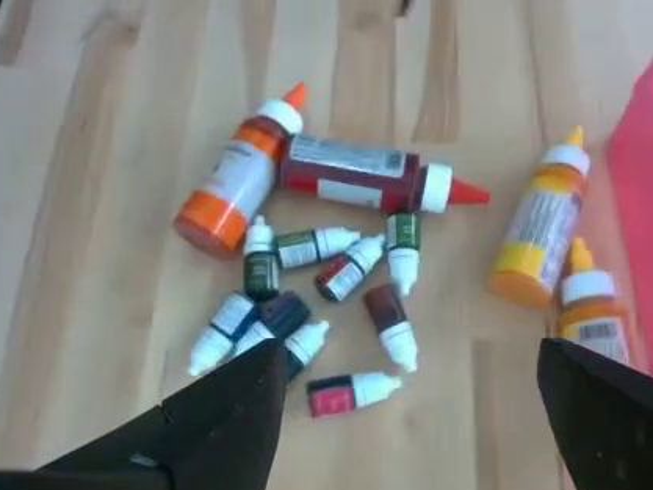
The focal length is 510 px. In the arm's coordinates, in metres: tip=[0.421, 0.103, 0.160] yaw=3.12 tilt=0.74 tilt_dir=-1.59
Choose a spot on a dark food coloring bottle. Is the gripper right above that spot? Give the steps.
Dark food coloring bottle: pixel (345, 271)
Going straight down, the gripper lands at: (397, 438)
Gap right in the image ≈ -0.029 m
Gap up in the image ≈ 0.084 m
Image right, in the arm's axes = (cos(yaw), sin(yaw)) = (cos(3.12), sin(3.12)) = (-1.000, 0.022)
Image up, in the arm's axes = (-sin(yaw), cos(yaw)) = (-0.022, -1.000)
Move = gap right × image right + gap up × image up = -0.029 × (-1.000, 0.022) + 0.084 × (-0.022, -1.000) = (0.027, -0.085) m
Target = tip + move = (0.421, 0.103) + (0.027, -0.085) = (0.448, 0.018) m
Distance to move = √(0.027² + (-0.085)²) = 0.089 m
Lined up (within 0.02 m)? 0.089 ≥ 0.02, so no
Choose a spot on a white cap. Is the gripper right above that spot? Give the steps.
White cap: pixel (276, 110)
Going straight down, the gripper lands at: (397, 438)
Gap right in the image ≈ -0.070 m
Gap up in the image ≈ 0.179 m
Image right, in the arm's axes = (cos(yaw), sin(yaw)) = (cos(3.12), sin(3.12)) = (-1.000, 0.022)
Image up, in the arm's axes = (-sin(yaw), cos(yaw)) = (-0.022, -1.000)
Move = gap right × image right + gap up × image up = -0.070 × (-1.000, 0.022) + 0.179 × (-0.022, -1.000) = (0.066, -0.181) m
Target = tip + move = (0.421, 0.103) + (0.066, -0.181) = (0.487, -0.078) m
Distance to move = √(0.066² + (-0.181)²) = 0.193 m
Lined up (within 0.02 m)? 0.193 ≥ 0.02, so no
